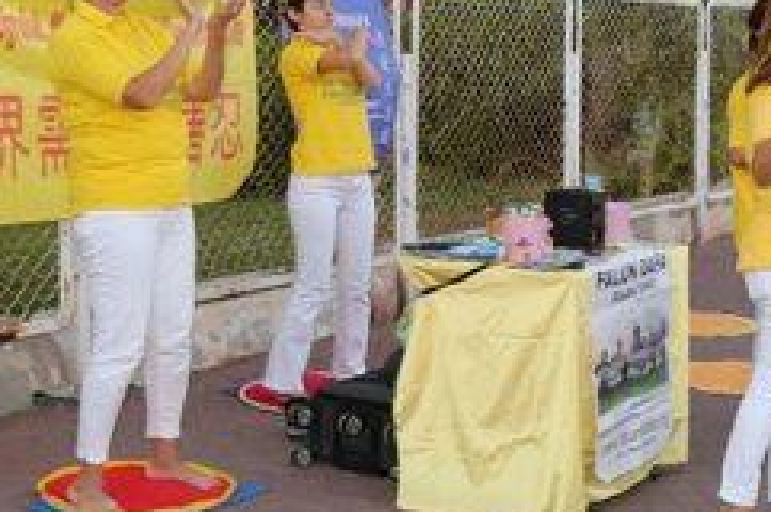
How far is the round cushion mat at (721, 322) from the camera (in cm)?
952.3
